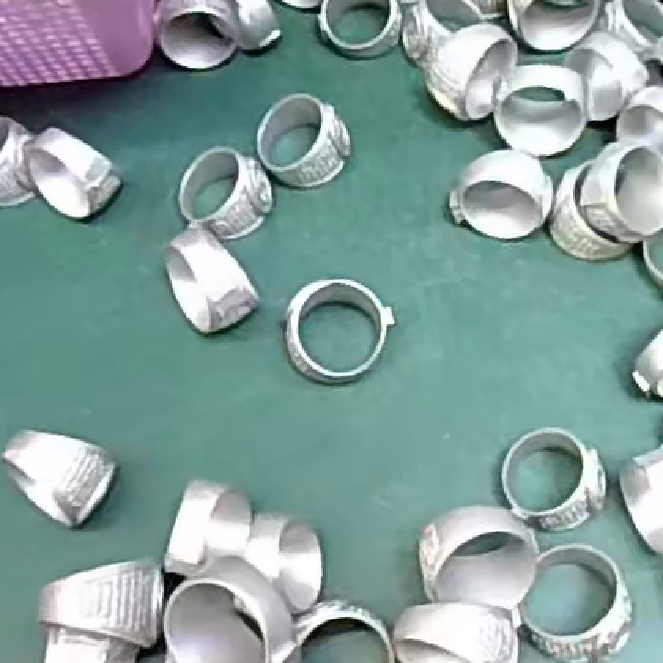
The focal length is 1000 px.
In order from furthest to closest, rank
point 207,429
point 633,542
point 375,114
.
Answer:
point 375,114 > point 207,429 > point 633,542

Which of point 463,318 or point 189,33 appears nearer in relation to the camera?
point 463,318

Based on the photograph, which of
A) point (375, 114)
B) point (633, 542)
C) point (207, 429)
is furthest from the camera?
point (375, 114)

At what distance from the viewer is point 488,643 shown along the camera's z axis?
0.21 m

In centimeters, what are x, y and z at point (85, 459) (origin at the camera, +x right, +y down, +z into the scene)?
(-5.8, 3.0, 24.3)

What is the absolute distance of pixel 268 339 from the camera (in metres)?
0.27

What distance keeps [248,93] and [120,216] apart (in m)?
0.06

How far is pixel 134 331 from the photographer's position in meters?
0.28

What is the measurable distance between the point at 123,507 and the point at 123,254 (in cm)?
7.3

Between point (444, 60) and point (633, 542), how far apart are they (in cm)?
14.1

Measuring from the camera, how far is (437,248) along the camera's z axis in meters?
0.28

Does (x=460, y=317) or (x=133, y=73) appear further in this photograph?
(x=133, y=73)

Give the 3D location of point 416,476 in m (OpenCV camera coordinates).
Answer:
(0.022, 0.037, 0.255)

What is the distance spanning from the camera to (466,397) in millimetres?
263

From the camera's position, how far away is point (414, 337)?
271 millimetres

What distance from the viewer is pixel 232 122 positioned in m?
0.31

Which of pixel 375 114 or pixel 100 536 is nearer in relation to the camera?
pixel 100 536

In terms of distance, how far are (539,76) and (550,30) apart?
0.03 m

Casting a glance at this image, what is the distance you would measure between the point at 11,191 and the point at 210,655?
0.476 ft

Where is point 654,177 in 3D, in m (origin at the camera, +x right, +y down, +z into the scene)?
(0.087, -0.041, 0.263)

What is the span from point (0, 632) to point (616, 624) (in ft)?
0.48

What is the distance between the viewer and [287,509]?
9.94 inches

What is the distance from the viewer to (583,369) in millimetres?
263
